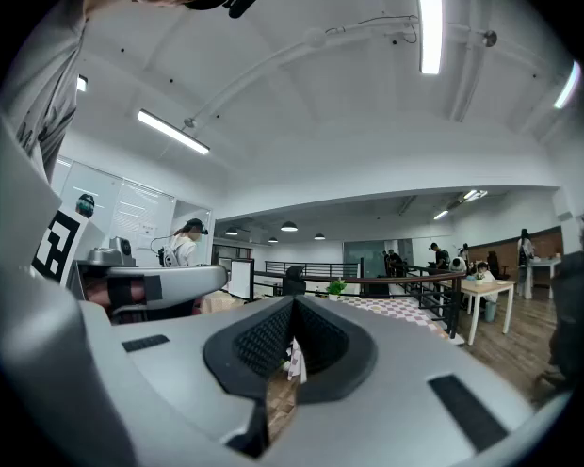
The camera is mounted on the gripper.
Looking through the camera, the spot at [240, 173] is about 334.9 cm away.
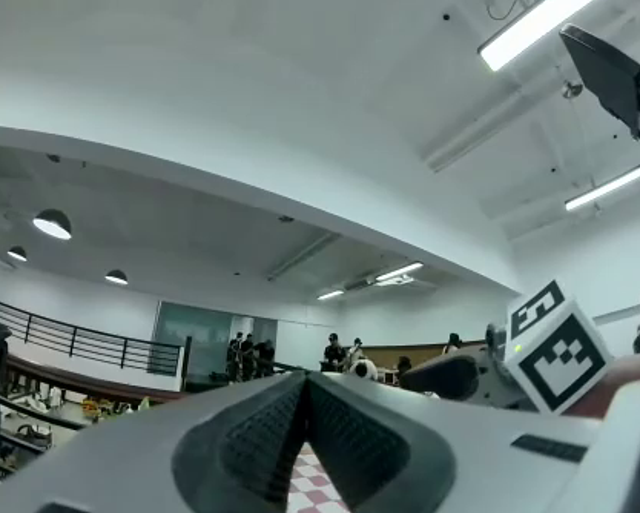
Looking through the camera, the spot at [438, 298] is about 530.5 cm away.
